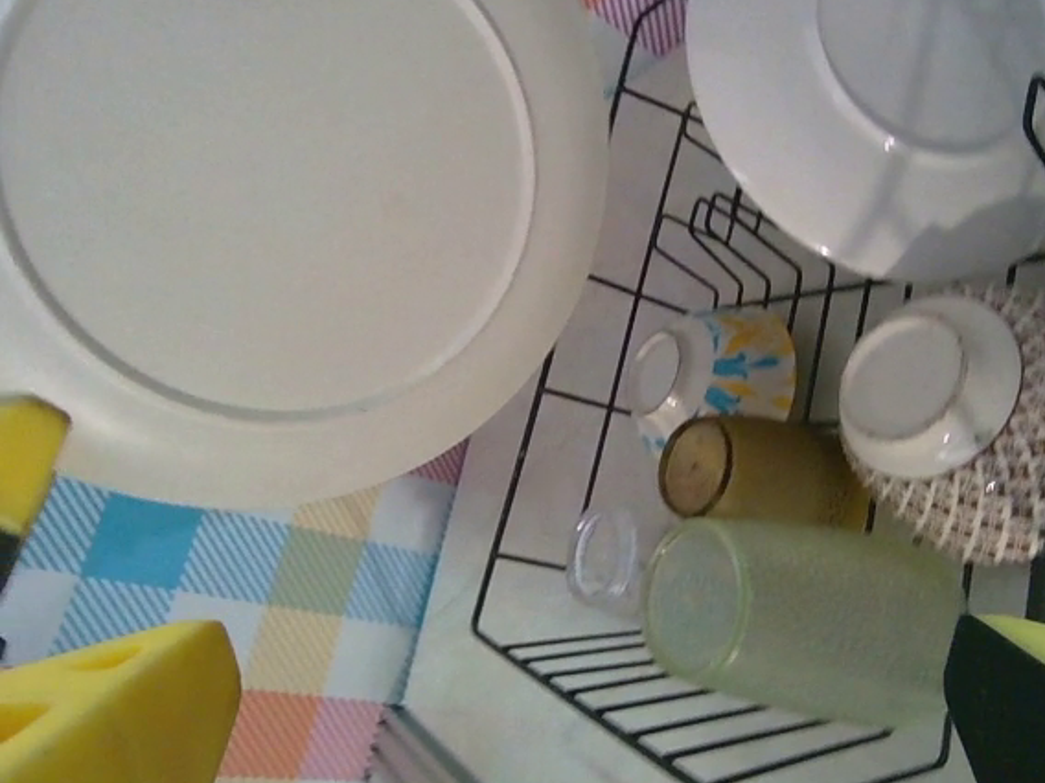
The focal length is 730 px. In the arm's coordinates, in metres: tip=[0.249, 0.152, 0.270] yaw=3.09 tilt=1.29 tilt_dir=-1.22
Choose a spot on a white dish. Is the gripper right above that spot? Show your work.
White dish: at (865, 67)
Where the gripper would land: right of the picture
Error right in the picture: about 0.013 m, ignoring height (the point only appears left of the landing spot because of the viewpoint)
Error up in the picture: about 0.246 m
Picture right, in the arm's axes = (cos(yaw), sin(yaw)) = (cos(3.09), sin(3.09)) = (-0.999, 0.052)
Picture up, in the arm's axes = (-sin(yaw), cos(yaw)) = (-0.052, -0.999)
Move = error right * picture right + error up * picture up = 0.013 * (-0.999, 0.052) + 0.246 * (-0.052, -0.999) = (-0.026, -0.245) m
Target = tip + move = (0.249, 0.152) + (-0.026, -0.245) = (0.223, -0.093) m
Distance to move = sqrt((-0.026)^2 + (-0.245)^2) = 0.246 m
Lined up (within 0.02 m)? 0.246 >= 0.02, so no
